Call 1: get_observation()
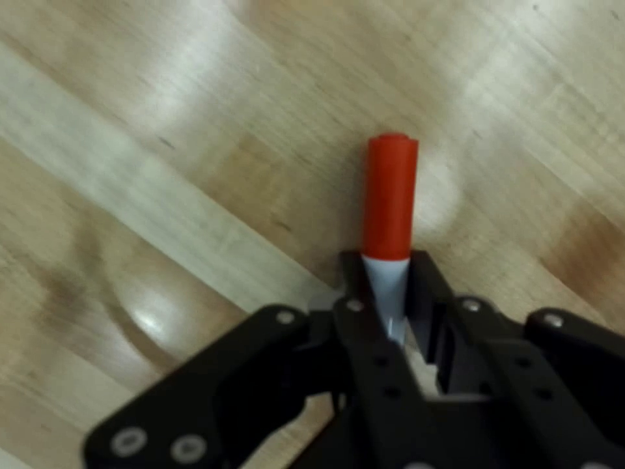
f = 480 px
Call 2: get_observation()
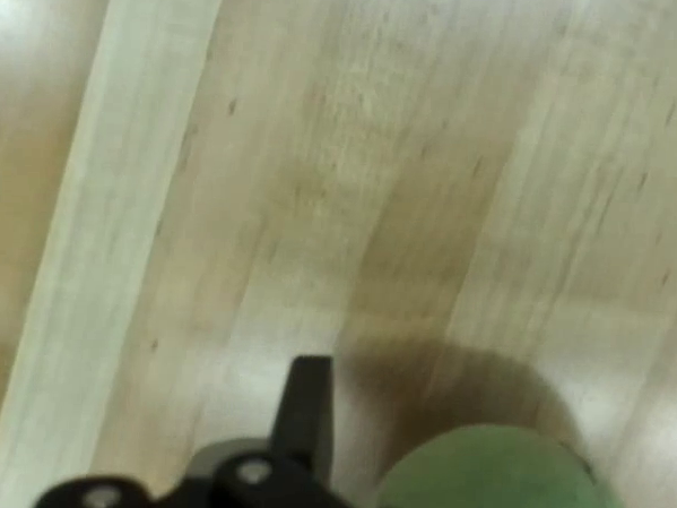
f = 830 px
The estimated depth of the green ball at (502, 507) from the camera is 16.2 cm.
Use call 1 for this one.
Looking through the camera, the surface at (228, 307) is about 17.8 cm away.
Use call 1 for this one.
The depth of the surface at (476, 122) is 16.4 cm.
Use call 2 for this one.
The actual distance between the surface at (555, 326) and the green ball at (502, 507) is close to 6.5 cm.
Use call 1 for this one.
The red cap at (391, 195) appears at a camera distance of 15.3 cm.
